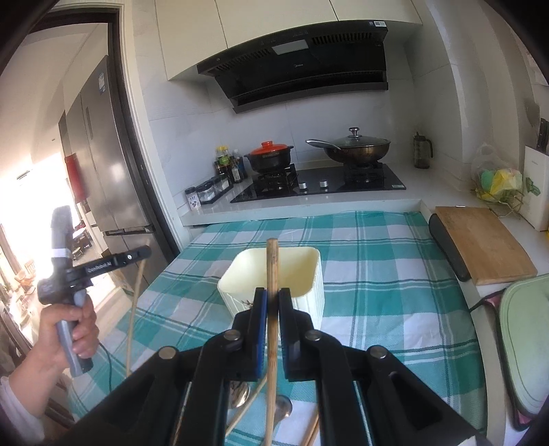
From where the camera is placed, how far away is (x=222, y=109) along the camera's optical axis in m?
1.16

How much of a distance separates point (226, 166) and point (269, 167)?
1.267ft

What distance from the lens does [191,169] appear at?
3.391ft

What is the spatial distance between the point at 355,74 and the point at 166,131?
97.9 centimetres

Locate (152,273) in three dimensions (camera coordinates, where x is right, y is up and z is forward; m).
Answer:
(-0.799, -0.243, 1.244)

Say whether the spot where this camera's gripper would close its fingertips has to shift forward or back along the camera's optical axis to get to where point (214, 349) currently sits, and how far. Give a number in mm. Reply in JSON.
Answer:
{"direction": "back", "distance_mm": 60}

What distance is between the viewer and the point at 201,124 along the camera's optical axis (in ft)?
3.56

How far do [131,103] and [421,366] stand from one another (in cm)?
122.0

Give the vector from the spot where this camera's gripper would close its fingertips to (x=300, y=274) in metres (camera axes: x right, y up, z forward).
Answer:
(0.052, -0.033, 0.255)

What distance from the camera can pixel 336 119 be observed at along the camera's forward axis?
1016 millimetres

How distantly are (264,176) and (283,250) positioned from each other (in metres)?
0.70

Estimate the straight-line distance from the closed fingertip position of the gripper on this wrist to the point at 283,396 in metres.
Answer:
0.22

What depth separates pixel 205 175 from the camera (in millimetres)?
1138

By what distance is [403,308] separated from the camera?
0.33 m

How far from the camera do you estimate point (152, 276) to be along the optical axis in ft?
4.16

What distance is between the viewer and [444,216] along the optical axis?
42.5cm

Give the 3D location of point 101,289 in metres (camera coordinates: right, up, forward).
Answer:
(-2.366, -0.728, 2.167)

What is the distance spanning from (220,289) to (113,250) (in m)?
1.57

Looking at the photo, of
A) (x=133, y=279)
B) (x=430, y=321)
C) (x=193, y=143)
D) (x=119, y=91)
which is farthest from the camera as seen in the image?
(x=133, y=279)

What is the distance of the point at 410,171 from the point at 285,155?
2.068 feet

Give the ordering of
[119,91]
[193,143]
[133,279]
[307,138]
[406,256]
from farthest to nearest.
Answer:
[133,279], [307,138], [193,143], [119,91], [406,256]

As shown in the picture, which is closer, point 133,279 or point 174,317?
point 174,317

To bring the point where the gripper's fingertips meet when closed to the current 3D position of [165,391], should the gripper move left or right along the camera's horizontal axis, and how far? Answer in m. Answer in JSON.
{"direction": "left", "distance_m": 0.034}

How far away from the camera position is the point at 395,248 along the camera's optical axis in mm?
488

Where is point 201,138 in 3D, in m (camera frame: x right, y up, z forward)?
(-0.410, 0.583, 1.098)

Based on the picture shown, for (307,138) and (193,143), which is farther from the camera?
(307,138)
